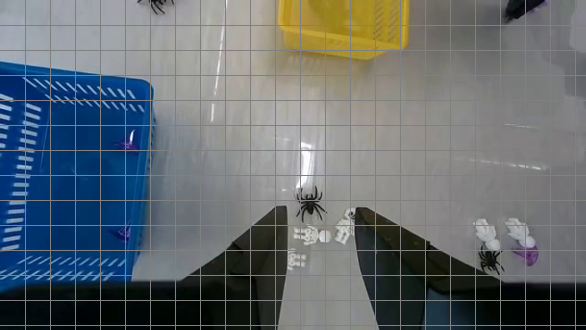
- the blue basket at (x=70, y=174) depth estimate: 0.25 meters
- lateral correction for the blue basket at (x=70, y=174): Left
